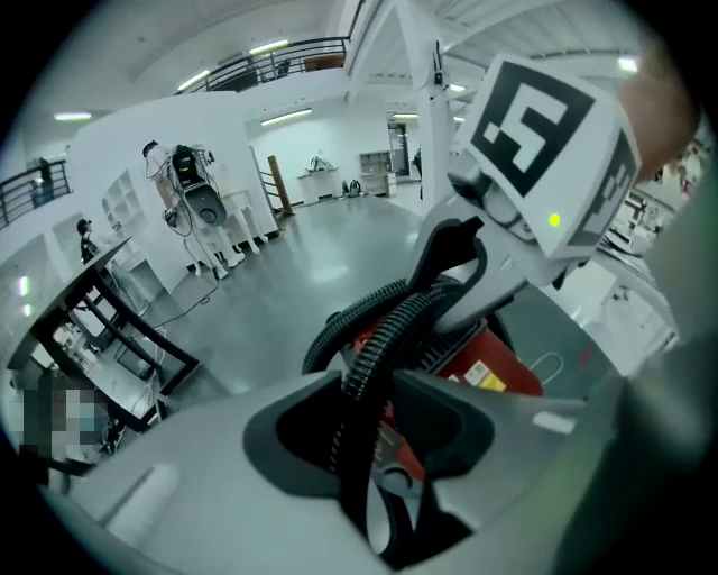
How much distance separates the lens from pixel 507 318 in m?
0.658

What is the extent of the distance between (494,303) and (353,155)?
5303mm

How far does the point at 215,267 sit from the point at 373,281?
1.707 metres

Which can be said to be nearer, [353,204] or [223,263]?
[223,263]

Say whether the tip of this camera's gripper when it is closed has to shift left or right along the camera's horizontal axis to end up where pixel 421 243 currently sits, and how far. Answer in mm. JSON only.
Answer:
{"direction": "right", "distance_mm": 50}

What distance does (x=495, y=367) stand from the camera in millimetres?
166

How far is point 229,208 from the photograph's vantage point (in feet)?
4.828

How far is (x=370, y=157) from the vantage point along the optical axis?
409.9cm

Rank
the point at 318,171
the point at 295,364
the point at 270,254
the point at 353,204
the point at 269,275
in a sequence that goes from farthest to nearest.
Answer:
the point at 318,171, the point at 353,204, the point at 270,254, the point at 269,275, the point at 295,364

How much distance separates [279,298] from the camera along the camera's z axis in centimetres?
108.0

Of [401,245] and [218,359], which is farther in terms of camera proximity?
[401,245]

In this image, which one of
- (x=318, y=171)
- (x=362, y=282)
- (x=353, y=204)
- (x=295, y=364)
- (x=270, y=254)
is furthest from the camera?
(x=318, y=171)

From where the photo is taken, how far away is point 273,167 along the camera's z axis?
2.784 meters

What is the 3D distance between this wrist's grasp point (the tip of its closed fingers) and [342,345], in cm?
13.0

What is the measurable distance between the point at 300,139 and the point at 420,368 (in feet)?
17.497

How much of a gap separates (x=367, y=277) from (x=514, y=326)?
0.859 meters

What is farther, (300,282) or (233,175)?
(233,175)

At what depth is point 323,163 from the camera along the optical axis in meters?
3.698

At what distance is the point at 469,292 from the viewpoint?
0.117 metres

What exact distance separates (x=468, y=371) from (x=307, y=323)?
81.7 cm

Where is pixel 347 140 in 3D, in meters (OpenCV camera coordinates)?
(-0.453, -3.932, 3.710)

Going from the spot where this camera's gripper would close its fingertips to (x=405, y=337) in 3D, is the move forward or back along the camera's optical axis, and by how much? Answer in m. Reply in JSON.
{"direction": "forward", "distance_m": 0.035}

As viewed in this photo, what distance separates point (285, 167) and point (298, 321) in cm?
462.2

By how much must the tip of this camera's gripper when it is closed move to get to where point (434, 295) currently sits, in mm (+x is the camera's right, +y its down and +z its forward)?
(66, -44, 59)

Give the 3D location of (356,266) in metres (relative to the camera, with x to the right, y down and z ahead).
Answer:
(-0.058, -0.150, 1.234)

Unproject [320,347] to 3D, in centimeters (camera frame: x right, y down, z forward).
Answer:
(-6.2, 8.6, 22.8)

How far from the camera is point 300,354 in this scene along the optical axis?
2.367ft
